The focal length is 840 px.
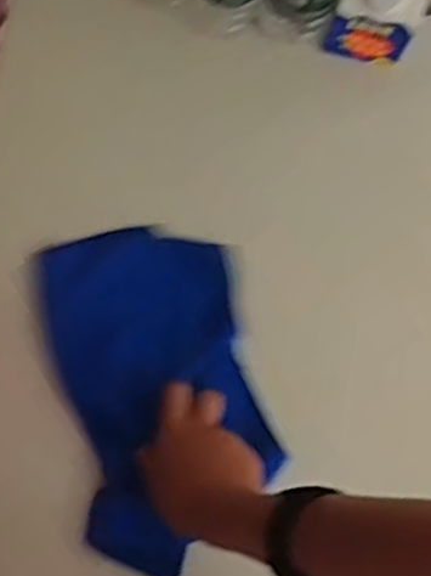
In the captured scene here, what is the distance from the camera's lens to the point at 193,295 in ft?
2.352

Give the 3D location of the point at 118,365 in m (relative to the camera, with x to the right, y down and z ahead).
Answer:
(-0.082, 0.065, 0.707)

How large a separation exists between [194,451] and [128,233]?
0.203m

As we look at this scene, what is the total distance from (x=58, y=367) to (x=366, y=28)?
40.2cm

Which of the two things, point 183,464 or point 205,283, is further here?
point 205,283

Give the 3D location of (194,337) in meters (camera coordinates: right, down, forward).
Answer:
(-0.018, 0.041, 0.713)

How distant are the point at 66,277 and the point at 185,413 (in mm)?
160

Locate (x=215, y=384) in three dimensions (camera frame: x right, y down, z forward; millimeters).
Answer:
(-1, 81, 709)

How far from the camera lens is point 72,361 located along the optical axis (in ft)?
2.293

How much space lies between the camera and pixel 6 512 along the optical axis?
685 mm

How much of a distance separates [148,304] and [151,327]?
2.0 centimetres

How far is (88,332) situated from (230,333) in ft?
0.394

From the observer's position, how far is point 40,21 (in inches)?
31.27

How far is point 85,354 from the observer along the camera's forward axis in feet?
2.307

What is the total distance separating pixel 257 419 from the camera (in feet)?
2.286

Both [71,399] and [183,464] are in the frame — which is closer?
[183,464]

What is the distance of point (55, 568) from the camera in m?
0.678

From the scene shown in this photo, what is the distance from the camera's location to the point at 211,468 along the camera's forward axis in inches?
24.10

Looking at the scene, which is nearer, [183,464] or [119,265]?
[183,464]

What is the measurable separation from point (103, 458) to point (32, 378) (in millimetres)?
99

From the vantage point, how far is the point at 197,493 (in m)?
0.594
